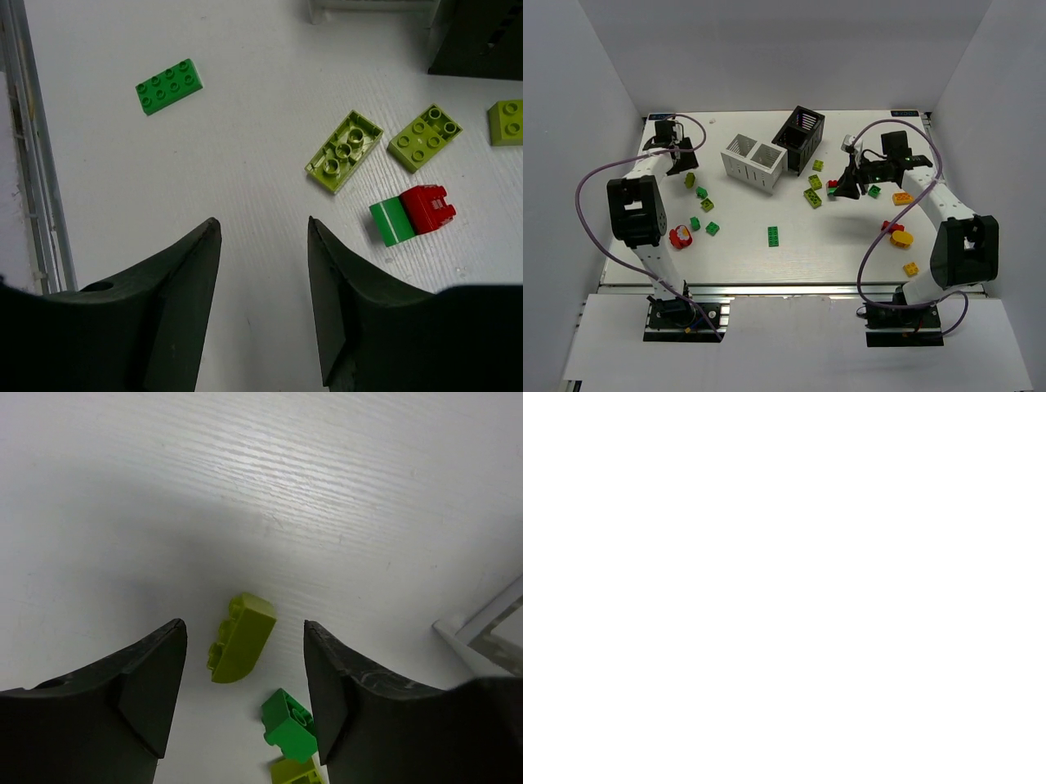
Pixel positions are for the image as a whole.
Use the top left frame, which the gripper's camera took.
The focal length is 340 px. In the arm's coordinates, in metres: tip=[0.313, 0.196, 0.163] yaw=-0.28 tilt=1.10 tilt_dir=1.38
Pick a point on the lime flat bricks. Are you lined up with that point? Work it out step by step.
Lime flat bricks: pixel (344, 149)
Where the gripper would land, going straight down: (300, 243)
Error right in the image: about 0.040 m
Error up in the image: about 0.077 m
Image right, in the arm's axes = (cos(yaw), sin(yaw)) = (cos(-0.28), sin(-0.28)) = (0.961, -0.276)
Image up, in the arm's axes = (-sin(yaw), cos(yaw)) = (0.276, 0.961)
Move = error right * image right + error up * image up = 0.040 * (0.961, -0.276) + 0.077 * (0.276, 0.961) = (0.060, 0.063) m
New position = tip + move = (0.313, 0.196) + (0.060, 0.063) = (0.373, 0.259) m
Distance to move = sqrt(0.060^2 + 0.063^2) = 0.087 m
Lined up (within 0.02 m)? 0.087 >= 0.02, so no
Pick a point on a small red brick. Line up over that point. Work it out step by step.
Small red brick: pixel (430, 208)
Where the gripper would land, going straight down: (300, 243)
Error right in the image: about 0.093 m
Error up in the image: about 0.020 m
Image right, in the arm's axes = (cos(yaw), sin(yaw)) = (cos(-0.28), sin(-0.28)) = (0.961, -0.276)
Image up, in the arm's axes = (-sin(yaw), cos(yaw)) = (0.276, 0.961)
Move = error right * image right + error up * image up = 0.093 * (0.961, -0.276) + 0.020 * (0.276, 0.961) = (0.095, -0.006) m
New position = tip + move = (0.313, 0.196) + (0.095, -0.006) = (0.408, 0.190) m
Distance to move = sqrt(0.095^2 + (-0.006)^2) = 0.095 m
Lined up before moving (within 0.02 m)? 0.095 >= 0.02, so no
